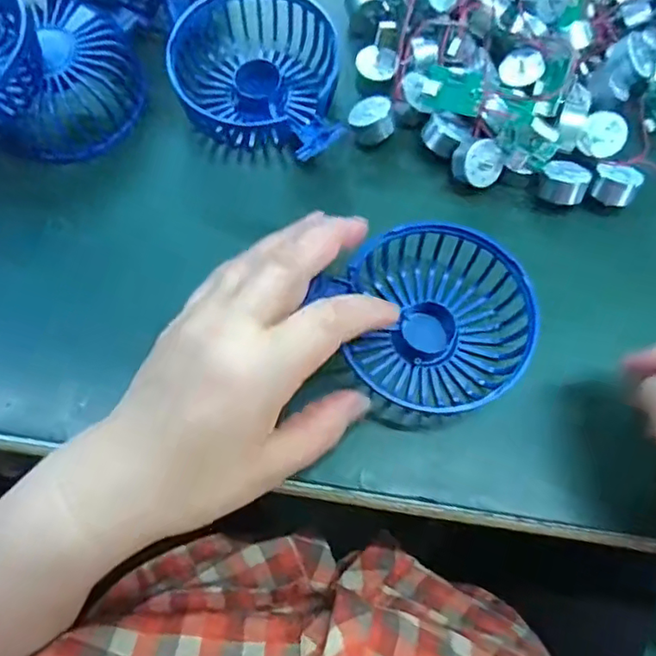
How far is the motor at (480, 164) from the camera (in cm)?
29.8
